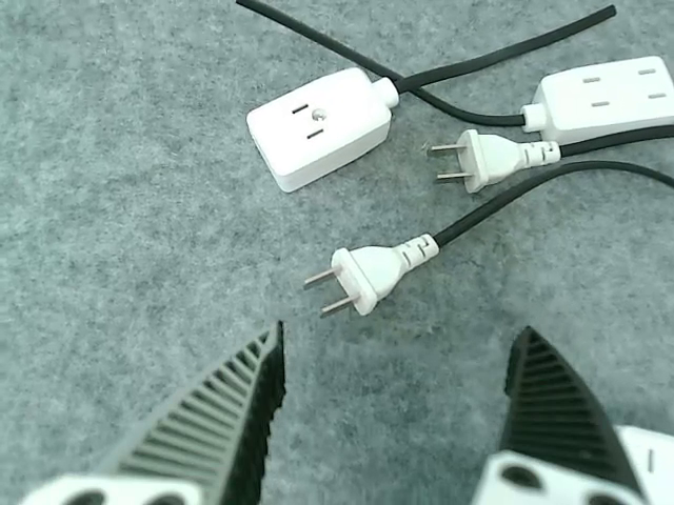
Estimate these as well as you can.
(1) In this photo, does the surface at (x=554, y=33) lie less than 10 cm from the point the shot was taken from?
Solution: no
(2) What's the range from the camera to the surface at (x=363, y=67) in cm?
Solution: Roughly 17.8 cm from the viewpoint.
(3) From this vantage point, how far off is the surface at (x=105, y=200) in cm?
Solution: Its depth is about 15.8 cm.
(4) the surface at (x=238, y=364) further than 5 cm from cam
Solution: yes
